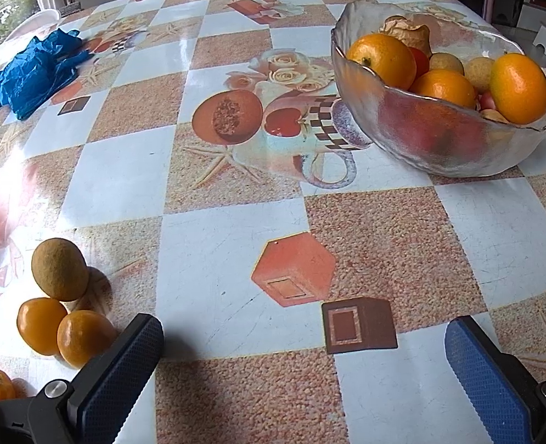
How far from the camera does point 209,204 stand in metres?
0.150

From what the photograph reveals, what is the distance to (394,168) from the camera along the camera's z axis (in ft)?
0.511

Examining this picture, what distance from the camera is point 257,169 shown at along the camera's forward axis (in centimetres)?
16.0

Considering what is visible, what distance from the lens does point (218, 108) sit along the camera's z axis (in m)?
0.193

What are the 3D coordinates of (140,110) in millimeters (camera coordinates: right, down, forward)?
(-87, -72, 201)

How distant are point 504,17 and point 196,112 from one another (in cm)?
228.1

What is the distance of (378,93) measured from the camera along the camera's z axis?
0.395ft

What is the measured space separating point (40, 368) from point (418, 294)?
157 mm

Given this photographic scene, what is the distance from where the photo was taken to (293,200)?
0.485ft

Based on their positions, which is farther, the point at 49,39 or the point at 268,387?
the point at 49,39

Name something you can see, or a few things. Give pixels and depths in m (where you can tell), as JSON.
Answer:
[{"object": "tablecloth", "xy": [243, 420], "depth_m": 0.096}, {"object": "brown round fruit", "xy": [60, 261], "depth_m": 0.113}, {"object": "glass bowl", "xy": [441, 141]}]

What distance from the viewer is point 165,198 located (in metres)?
0.154

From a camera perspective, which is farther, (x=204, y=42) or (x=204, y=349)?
(x=204, y=42)

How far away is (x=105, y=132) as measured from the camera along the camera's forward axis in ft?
0.625

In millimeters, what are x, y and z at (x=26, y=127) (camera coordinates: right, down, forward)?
(-202, -75, 213)

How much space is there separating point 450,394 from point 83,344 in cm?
12.6

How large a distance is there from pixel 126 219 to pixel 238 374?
8.8cm

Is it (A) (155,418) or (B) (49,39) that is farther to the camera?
(B) (49,39)
